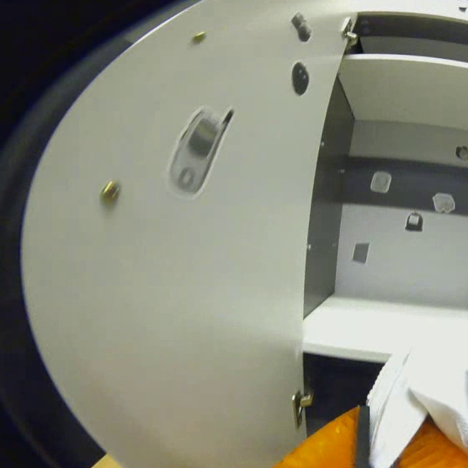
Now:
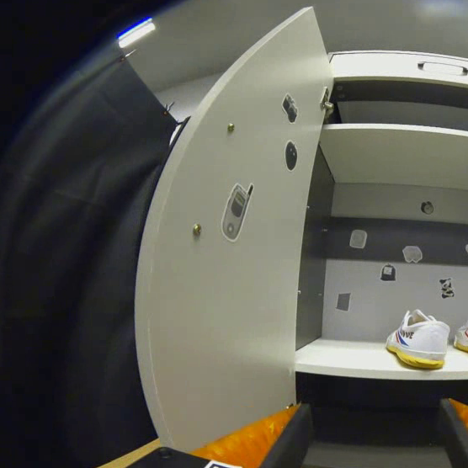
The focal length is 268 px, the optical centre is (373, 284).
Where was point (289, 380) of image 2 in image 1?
[294, 363]
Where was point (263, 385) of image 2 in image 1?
[262, 383]
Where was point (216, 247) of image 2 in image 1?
[159, 206]
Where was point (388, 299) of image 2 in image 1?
[413, 252]
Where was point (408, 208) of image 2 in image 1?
[441, 151]
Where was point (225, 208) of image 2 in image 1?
[175, 146]
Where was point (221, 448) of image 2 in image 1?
on the gripper
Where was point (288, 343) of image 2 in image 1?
[293, 314]
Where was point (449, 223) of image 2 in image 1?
out of view
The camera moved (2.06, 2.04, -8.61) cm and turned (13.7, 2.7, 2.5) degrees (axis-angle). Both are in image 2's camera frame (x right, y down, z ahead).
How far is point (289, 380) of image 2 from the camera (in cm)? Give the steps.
Same point in image 1: (294, 363)
Lens distortion: too large to triangulate
Depth ≈ 33.6 cm
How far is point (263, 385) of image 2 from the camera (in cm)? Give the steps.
Same point in image 1: (262, 383)
Lens distortion: too large to triangulate
Depth ≈ 25.6 cm
